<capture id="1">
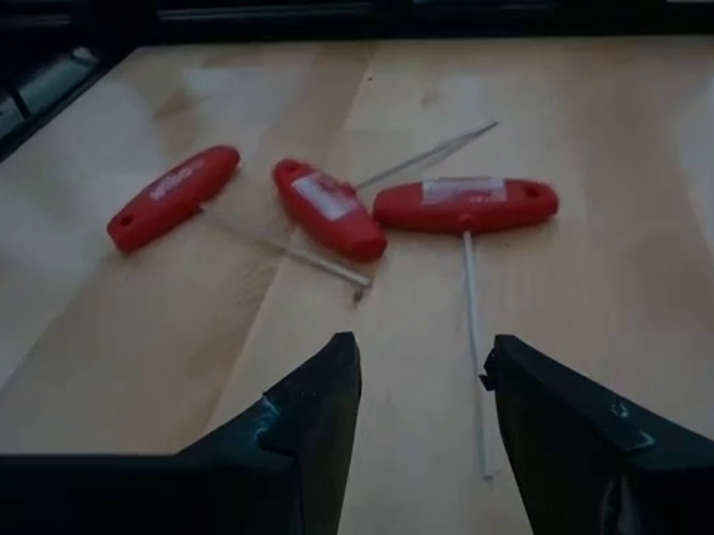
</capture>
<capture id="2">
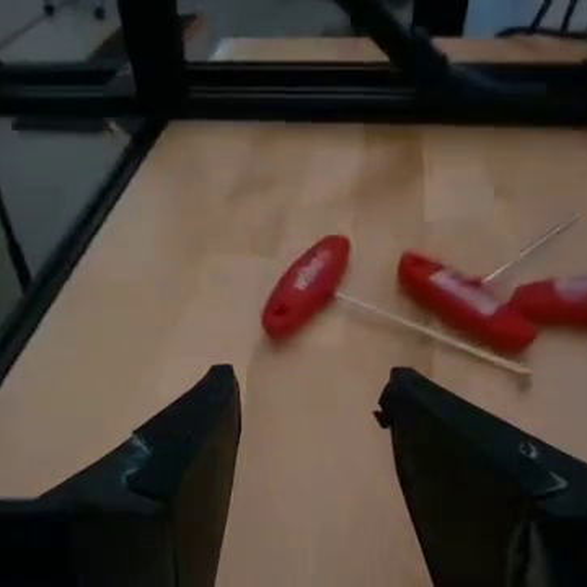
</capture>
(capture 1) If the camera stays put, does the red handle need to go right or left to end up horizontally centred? Right.
